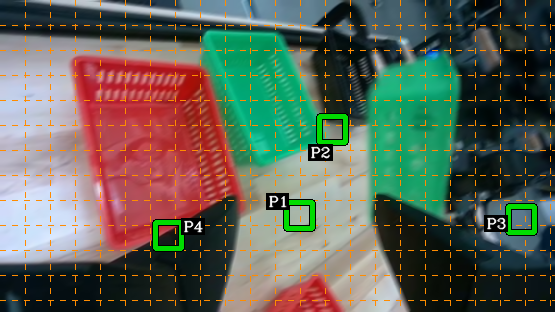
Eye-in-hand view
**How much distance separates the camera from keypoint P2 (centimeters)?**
approx. 47.3 cm

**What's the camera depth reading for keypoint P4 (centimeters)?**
approx. 7.1 cm

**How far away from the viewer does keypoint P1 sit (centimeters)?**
approx. 37.3 cm

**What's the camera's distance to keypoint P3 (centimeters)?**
approx. 295.5 cm

